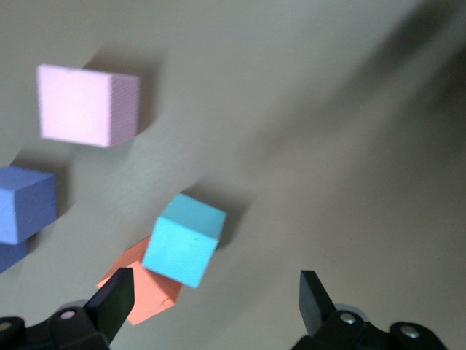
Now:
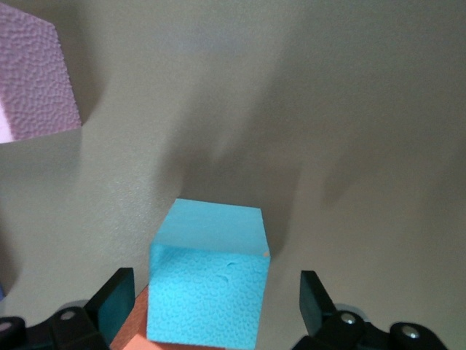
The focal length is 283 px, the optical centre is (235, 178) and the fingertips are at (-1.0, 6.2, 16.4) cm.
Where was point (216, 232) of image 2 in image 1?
[194, 220]
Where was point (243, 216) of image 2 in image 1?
[214, 214]
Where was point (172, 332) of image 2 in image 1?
[156, 265]
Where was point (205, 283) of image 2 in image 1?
[180, 244]
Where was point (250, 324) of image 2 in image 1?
[198, 273]
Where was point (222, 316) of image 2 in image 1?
[185, 264]
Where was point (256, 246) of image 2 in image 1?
[214, 233]
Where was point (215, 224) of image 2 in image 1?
[195, 215]
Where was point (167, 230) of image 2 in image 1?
[168, 211]
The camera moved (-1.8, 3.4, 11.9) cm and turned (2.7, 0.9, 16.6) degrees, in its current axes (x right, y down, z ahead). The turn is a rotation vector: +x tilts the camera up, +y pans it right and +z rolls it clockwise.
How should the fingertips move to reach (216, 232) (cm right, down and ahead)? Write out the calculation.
Same point in image 1: (194, 220)
Lens distortion: small
Without the rotation = (194, 220) rotated by (-2.7, -0.9, -16.6) degrees = (205, 244)
Shift in y = 244 − 232 = 12 px
Pixels from centre = 244 − 178 = 66 px
Depth = (focal length × move down − pixels from centre × move ahead) / shift = (283 × 3.4 − 66 × 11.9) / 12 = (962.2 − 785.4) / 12 = 176.8 / 12 = 14.7 cm
Right of the camera = (x − centre x) × depth / focal length = (216 − 235) × 14.7 / 283 = -1.0 cm
Down from the camera = (y − centre y) × depth / focal length = (232 − 178) × 14.7 / 283 = 2.8 cm
From the fingertips = (right, down, depth) − fingertips = (-1.0, 2.8, 14.7) − (-1.0, 6.2, 16.4) = (0.0, -3.4, -1.7) cm
Between the fingers? no
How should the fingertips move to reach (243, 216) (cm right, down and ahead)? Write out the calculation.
Same point in image 1: (214, 214)
Lens distortion: small
Without the rotation = (214, 214) rotated by (-2.7, -0.9, -16.6) degrees = (223, 233)
Shift in x = 223 − 243 = -20 px
Pixels from centre = 223 − 235 = -12 px
Depth = (focal length × move right − pixels from centre × move ahead) / shift = (283 × (-1.8) − (-12) × 11.9) / (-20) = (-509.4 − (-142.8)) / (-20) = -366.6 / (-20) = 18.3 cm
Right of the camera = (x − centre x) × depth / focal length = (243 − 235) × 18.3 / 283 = 0.5 cm
Down from the camera = (y − centre y) × depth / focal length = (216 − 178) × 18.3 / 283 = 2.5 cm
From the fingertips = (right, down, depth) − fingertips = (0.5, 2.5, 18.3) − (-1.0, 6.2, 16.4) = (1.5, -3.7, 1.9) cm
Between the fingers? no
